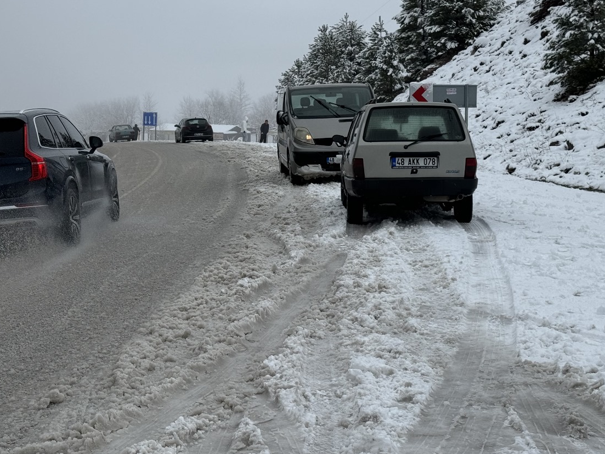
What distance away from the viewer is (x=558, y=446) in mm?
3051

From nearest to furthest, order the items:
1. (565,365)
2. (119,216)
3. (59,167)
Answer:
(565,365) → (59,167) → (119,216)

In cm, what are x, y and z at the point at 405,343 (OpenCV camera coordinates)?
(67, 76, 438)

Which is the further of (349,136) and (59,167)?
(349,136)

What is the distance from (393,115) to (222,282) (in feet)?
13.9

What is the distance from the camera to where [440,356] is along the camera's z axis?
13.8ft

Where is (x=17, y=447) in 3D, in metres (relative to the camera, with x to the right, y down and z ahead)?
(-1.31, 1.01, 3.07)

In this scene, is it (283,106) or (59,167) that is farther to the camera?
(283,106)

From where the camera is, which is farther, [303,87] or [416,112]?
[303,87]

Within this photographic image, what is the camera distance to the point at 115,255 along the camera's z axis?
7.66 meters

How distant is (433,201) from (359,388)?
18.8 feet

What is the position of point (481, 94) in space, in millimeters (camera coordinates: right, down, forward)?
(7468, -5551, 27680)

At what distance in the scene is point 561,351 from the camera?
4.18 metres

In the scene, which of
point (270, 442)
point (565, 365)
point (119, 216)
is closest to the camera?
point (270, 442)

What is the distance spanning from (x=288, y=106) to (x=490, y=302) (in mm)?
10138

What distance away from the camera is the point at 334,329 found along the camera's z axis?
4.75m

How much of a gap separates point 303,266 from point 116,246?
267 centimetres

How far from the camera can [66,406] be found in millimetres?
3534

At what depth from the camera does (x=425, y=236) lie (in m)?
8.24

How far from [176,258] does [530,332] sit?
4.10 metres

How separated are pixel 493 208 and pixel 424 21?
30032mm

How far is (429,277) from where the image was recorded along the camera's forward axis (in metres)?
6.21

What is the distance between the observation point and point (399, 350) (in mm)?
4234
